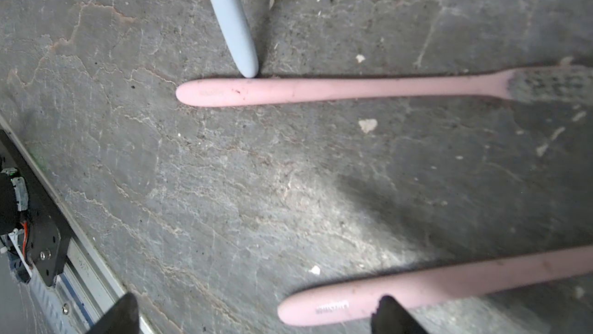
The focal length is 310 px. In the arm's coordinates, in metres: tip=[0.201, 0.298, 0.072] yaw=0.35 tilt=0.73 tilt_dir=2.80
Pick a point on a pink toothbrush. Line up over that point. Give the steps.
Pink toothbrush: at (565, 83)
Spot straight below the gripper: (337, 244)
Error right in the picture ≈ 0.076 m
Error up in the picture ≈ 0.066 m
Picture right, in the arm's axes = (cos(yaw), sin(yaw)) = (cos(0.35), sin(0.35)) = (0.939, 0.343)
Picture up, in the arm's axes = (-sin(yaw), cos(yaw)) = (-0.343, 0.939)
Move = error right × picture right + error up × picture up = 0.076 × (0.939, 0.343) + 0.066 × (-0.343, 0.939) = (0.049, 0.088) m
Goal = tip + move = (0.201, 0.298) + (0.049, 0.088) = (0.250, 0.386) m
Distance to move = √(0.049² + 0.088²) = 0.101 m
Lined up before moving (within 0.02 m)? 0.101 ≥ 0.02, so no
